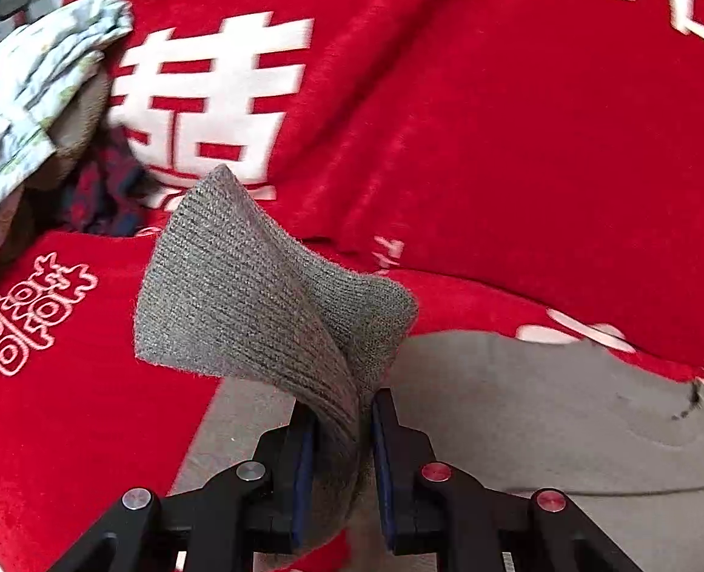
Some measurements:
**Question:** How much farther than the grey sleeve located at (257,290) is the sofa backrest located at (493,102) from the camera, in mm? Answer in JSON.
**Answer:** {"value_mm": 177}

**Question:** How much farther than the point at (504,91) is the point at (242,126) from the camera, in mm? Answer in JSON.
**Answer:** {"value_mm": 128}

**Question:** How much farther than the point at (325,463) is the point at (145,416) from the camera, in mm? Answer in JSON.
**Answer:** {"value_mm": 159}

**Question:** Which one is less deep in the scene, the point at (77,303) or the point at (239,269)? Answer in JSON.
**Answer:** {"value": "point at (239,269)"}

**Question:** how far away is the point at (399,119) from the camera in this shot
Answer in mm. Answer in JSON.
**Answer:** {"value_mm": 320}

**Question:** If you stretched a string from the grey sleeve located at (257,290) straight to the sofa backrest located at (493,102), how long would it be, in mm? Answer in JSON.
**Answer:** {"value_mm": 269}

